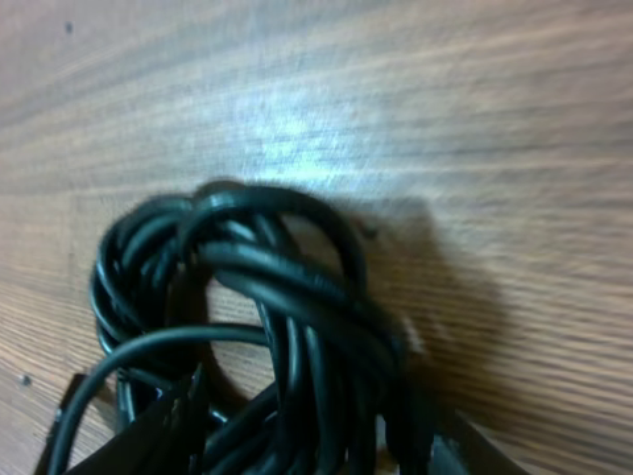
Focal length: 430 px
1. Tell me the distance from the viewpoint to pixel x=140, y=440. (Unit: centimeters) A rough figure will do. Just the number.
6
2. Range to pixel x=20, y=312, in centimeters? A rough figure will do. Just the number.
23
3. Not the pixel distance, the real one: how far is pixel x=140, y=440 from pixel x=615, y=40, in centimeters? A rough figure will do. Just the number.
11
